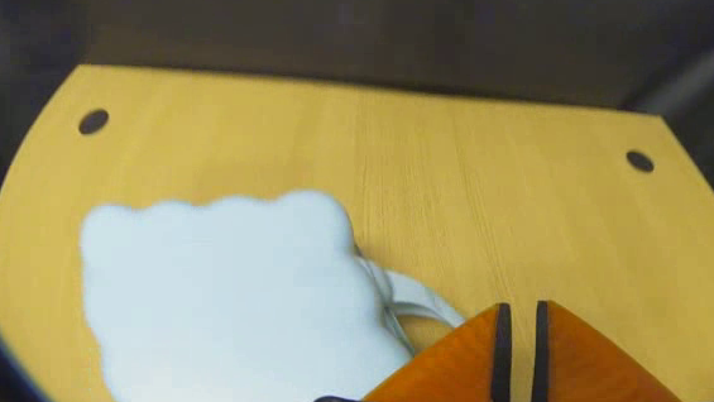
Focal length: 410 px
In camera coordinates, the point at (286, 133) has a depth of 0.533 m.
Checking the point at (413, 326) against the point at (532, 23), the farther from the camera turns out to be the point at (532, 23).
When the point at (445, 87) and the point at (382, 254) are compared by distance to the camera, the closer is the point at (382, 254).
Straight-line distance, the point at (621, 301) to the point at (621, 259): 0.068 m.
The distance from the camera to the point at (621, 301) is 0.375 m.
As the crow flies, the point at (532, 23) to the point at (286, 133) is 0.384 m.
